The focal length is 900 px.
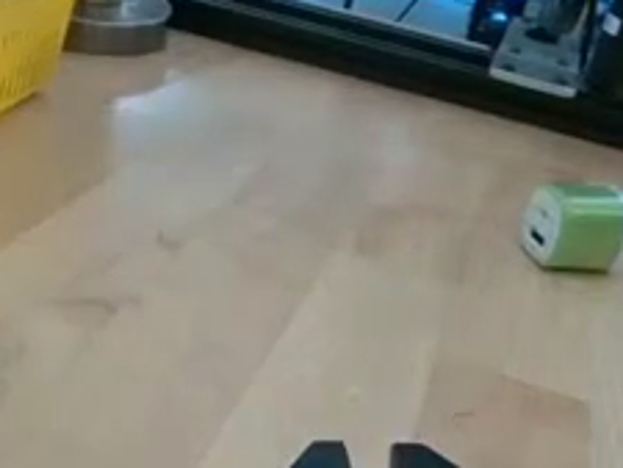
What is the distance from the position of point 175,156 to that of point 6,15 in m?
0.09

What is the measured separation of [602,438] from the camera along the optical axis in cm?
25.6

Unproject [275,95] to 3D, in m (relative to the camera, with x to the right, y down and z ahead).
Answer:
(-0.020, -0.073, 0.491)

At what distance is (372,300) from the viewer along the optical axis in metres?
0.30

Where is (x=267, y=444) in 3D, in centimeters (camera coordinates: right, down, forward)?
(-1.1, 5.4, 22.4)

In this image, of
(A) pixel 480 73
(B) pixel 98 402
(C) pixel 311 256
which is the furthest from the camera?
(A) pixel 480 73

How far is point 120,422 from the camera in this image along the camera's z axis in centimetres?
22.1

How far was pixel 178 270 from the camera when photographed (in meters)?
0.30

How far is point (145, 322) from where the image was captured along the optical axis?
10.40 inches

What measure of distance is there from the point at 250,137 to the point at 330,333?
0.548 ft

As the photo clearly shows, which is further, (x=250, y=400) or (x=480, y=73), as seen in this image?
(x=480, y=73)

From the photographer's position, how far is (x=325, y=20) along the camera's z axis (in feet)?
1.92

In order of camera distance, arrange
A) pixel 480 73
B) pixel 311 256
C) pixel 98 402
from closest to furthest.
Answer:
pixel 98 402, pixel 311 256, pixel 480 73

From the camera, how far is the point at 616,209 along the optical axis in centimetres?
34.5

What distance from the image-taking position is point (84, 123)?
39.9cm

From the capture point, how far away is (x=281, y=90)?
497 millimetres

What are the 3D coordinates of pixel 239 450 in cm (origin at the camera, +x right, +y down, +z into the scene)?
(-1.8, 5.4, 22.1)

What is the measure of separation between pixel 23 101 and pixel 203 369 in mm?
210

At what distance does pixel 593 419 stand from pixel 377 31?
0.37 meters

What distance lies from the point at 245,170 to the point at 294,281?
0.09m

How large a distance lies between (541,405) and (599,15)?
0.34 metres

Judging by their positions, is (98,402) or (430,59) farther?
(430,59)

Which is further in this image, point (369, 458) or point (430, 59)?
point (430, 59)
